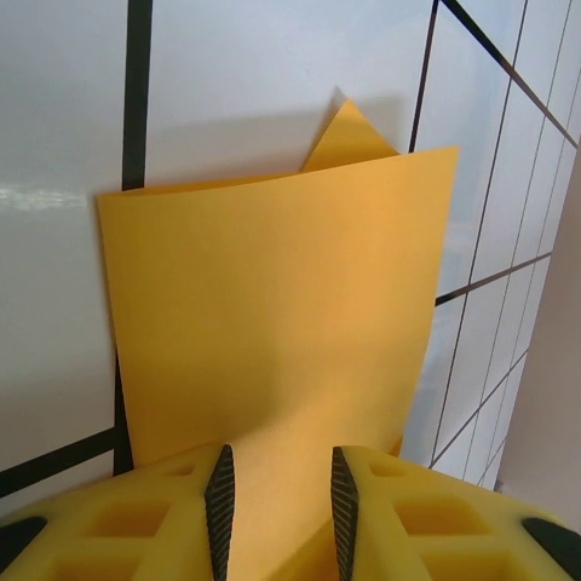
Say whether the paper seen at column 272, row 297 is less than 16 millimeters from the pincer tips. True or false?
False.
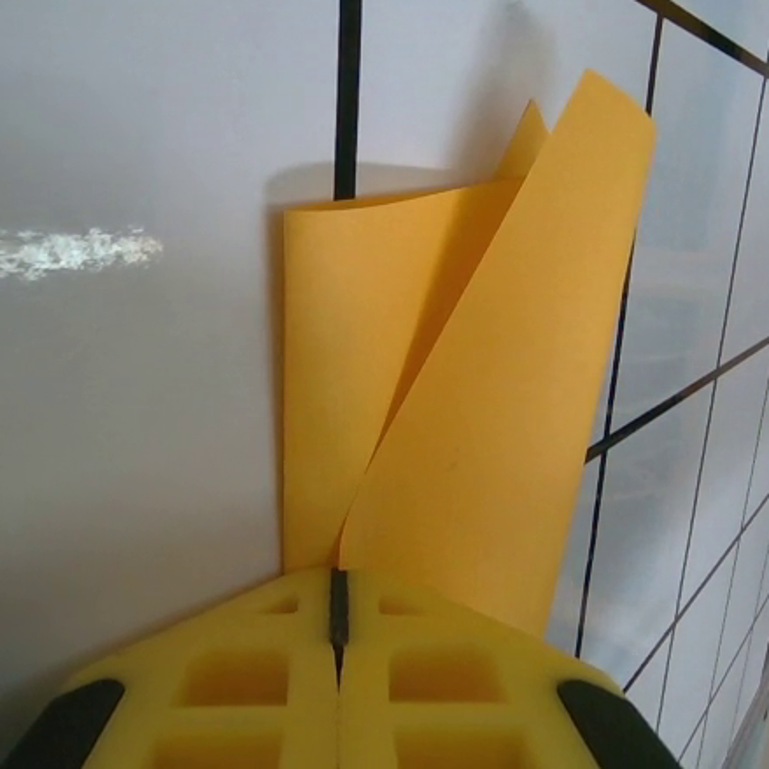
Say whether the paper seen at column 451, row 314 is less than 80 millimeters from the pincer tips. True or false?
True.
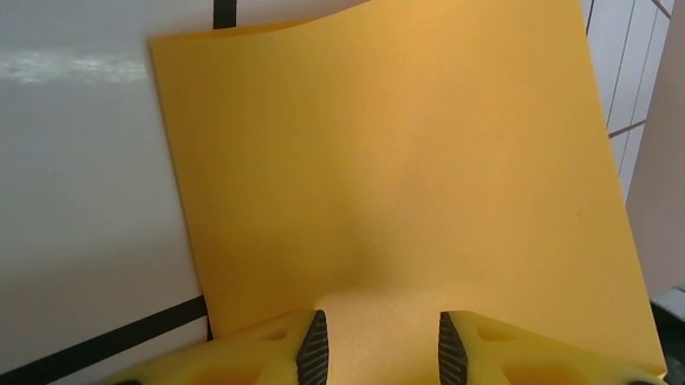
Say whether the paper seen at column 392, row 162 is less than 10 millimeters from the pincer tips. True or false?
False.
